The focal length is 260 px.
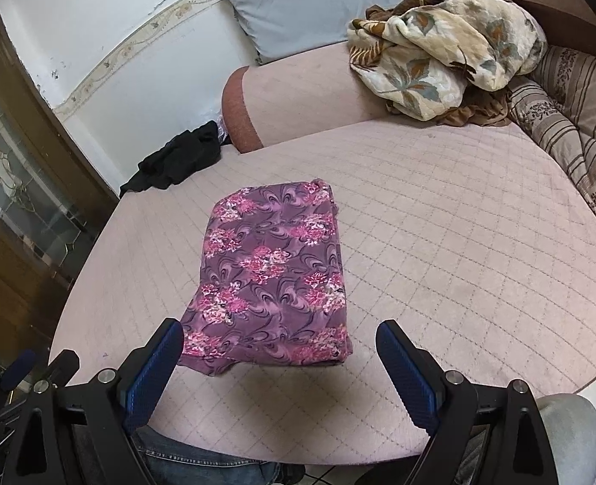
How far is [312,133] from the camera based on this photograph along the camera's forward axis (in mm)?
660

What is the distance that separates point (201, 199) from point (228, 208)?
219 mm

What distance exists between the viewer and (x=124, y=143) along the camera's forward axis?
928mm

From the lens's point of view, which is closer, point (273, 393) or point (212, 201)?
point (273, 393)

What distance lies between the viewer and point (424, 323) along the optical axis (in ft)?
0.800

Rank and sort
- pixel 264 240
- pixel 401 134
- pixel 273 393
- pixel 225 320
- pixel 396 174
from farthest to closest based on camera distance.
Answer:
pixel 401 134
pixel 396 174
pixel 264 240
pixel 225 320
pixel 273 393

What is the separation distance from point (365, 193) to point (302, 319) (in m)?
0.242

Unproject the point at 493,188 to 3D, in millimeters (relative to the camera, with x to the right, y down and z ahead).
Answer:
(314, -85, 325)

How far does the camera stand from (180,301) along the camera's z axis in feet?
1.237

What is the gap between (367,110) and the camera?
0.606 m

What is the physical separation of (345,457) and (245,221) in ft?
1.091

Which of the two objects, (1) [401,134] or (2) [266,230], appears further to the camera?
(1) [401,134]

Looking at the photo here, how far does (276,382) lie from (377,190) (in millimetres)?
322

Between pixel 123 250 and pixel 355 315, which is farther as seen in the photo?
pixel 123 250

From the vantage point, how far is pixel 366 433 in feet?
0.638

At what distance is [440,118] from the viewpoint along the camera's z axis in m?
0.482

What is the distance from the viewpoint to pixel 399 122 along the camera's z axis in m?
0.542

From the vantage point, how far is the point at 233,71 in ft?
2.478

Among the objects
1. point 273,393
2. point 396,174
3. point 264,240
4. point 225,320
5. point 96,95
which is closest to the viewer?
point 273,393

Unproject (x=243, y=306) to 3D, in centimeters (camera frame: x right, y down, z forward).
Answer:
(-6.3, 7.5, 29.6)

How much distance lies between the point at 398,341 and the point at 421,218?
0.964 feet

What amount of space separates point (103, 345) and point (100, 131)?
1.036 m

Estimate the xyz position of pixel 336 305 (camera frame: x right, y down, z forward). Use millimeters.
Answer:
(40, 65, 263)
